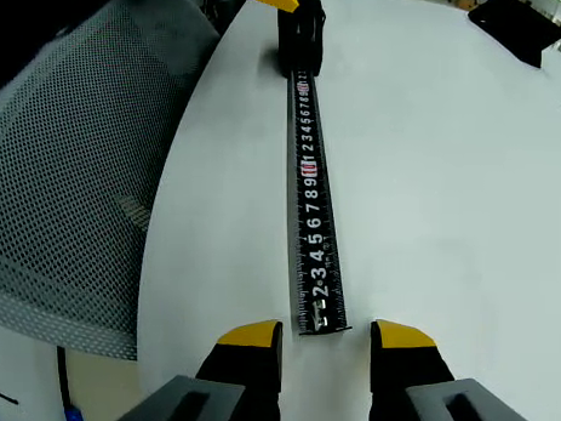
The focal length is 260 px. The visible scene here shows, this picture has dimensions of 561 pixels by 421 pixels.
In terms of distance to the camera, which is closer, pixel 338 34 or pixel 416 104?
pixel 416 104

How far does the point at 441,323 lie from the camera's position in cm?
11.8

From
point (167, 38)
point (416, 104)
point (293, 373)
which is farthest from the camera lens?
point (167, 38)

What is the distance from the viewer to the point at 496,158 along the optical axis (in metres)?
0.166

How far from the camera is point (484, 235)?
0.137 metres

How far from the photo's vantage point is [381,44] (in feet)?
0.880

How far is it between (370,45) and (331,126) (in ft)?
0.574

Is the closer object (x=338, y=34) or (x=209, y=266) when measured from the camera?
(x=209, y=266)

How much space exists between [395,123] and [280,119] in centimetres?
9.9

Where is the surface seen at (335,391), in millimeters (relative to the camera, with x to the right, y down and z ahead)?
(24, 97, 110)

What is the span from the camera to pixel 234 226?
0.164 metres

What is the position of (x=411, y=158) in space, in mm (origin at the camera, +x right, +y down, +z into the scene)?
(99, -40, 174)

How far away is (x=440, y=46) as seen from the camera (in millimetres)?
269

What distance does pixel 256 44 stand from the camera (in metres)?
0.290

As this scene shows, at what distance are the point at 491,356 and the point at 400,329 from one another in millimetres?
90

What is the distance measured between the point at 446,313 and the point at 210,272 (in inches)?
5.69

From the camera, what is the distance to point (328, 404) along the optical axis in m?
0.107

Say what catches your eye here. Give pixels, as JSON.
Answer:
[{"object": "grey mesh chair", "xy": [46, 192]}]
